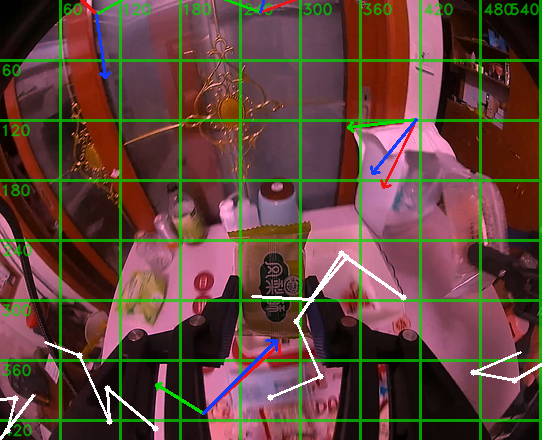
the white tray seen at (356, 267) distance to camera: 483 millimetres.
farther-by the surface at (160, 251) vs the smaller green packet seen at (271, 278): 443 millimetres.
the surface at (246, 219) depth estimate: 513 millimetres.
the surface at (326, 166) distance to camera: 588 millimetres.
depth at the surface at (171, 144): 463 millimetres.
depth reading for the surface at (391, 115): 439 millimetres.
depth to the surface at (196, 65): 336 millimetres.
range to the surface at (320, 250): 509 millimetres.
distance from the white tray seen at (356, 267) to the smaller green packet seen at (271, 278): 438 millimetres.
